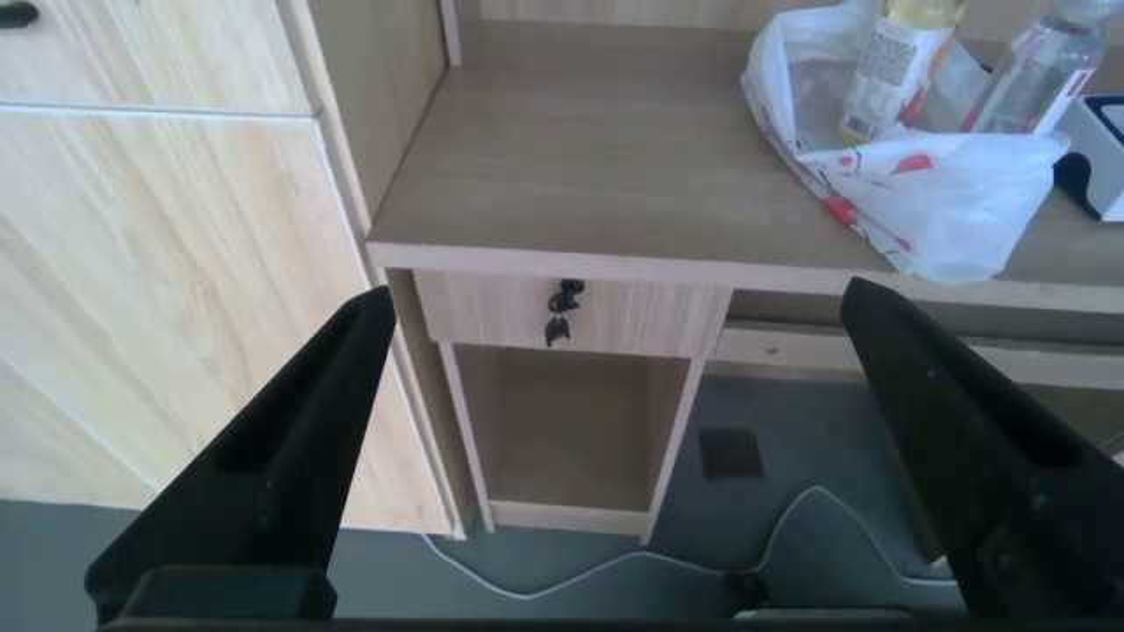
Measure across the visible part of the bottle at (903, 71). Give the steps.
Real size ≈ 6.5 cm
Edges: (863, 56), (930, 82)
Size in pixels = sqrt((930 - 863)^2 + (82 - 56)^2) = 72 px
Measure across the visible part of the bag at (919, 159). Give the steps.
Real size ≈ 28.0 cm
Edges: (755, 43), (1023, 233)
Size in pixels = sqrt((1023 - 755)^2 + (233 - 43)^2) = 329 px
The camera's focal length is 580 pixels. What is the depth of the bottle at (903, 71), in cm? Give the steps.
Distance from the camera = focal length * real size / size in pixels = 580 * 6.5 / 72 = 52.4 cm
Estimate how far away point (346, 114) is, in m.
0.440
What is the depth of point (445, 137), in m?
0.597
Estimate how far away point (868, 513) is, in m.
1.053
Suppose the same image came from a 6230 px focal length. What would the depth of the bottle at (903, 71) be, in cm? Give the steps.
Distance from the camera = focal length * real size / size in pixels = 6230 * 6.5 / 72 = 562.4 cm
